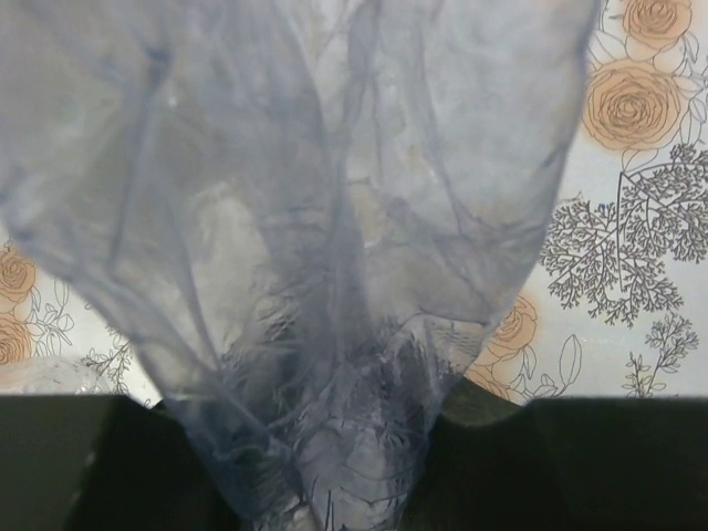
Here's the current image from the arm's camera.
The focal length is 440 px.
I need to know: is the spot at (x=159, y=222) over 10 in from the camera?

No.

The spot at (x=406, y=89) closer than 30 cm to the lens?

Yes.

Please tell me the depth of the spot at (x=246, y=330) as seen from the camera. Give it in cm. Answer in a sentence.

Looking through the camera, the spot at (x=246, y=330) is about 20 cm away.

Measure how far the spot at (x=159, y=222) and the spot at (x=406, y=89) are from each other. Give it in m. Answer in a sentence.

The distance of the spot at (x=159, y=222) from the spot at (x=406, y=89) is about 0.13 m.

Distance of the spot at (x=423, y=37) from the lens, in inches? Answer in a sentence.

The spot at (x=423, y=37) lies at roughly 8 in from the camera.

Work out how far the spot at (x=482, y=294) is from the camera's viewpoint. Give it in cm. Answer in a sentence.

The z-distance from the camera to the spot at (x=482, y=294) is 19 cm.

